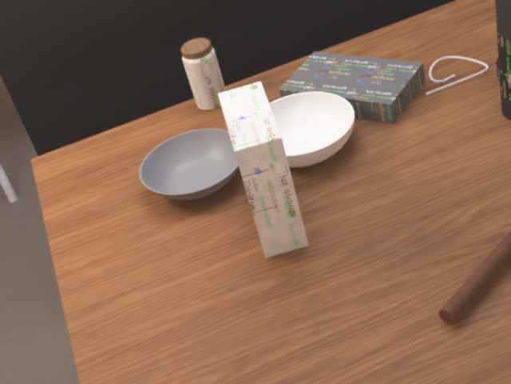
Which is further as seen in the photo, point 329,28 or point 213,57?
point 329,28

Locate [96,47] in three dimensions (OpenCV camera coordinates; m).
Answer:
(-0.345, -0.312, 1.848)

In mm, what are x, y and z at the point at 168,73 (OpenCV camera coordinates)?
(-198, -269, 1935)

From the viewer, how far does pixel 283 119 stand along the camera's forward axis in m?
1.52

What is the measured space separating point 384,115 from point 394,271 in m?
0.37

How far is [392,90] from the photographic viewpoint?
1.48 metres

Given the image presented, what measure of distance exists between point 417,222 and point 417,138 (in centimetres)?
21.6

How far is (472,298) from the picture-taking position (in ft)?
3.61

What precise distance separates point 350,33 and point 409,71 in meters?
0.54

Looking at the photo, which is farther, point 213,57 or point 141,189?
point 213,57

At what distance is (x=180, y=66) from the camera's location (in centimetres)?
193.6

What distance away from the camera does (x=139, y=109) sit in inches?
77.15

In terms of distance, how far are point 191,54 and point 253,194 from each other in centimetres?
46.0

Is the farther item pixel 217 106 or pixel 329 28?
pixel 329 28

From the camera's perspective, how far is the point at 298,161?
1.38m

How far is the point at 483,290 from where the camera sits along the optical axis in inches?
44.50

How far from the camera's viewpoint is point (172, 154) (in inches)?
59.40

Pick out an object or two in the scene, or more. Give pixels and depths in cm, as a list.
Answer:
- box (360, 83): 152.1 cm
